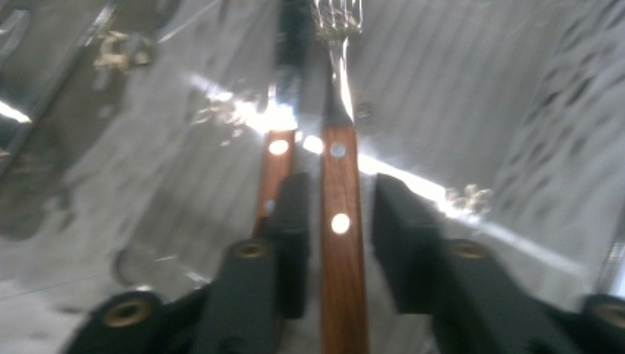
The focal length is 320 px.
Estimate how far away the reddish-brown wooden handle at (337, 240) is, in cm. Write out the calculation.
Actual span ≈ 1.1 cm
Edge pixels: (322, 240), (361, 240)
Span in pixels = 361 - 322 = 39 px
Depth = focal length × actual span / span in pixels = 320 × 1.1 / 39 = 9.0 cm
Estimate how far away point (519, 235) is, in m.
0.120
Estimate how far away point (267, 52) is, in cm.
16.8
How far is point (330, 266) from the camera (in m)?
0.088
